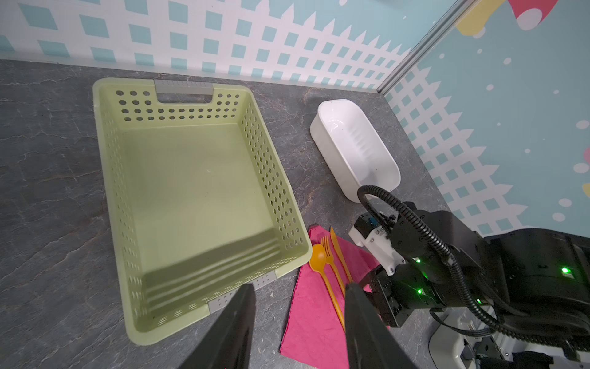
Tell me how far the end effector's fingertips are from the pale green basket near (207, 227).
(A) 6 inches
(B) 10 inches
(C) 34 inches
(D) 19 inches
=> (B)
How far away is the fork from the hand's fingertips?
(A) 12 inches
(B) 25 inches
=> (A)
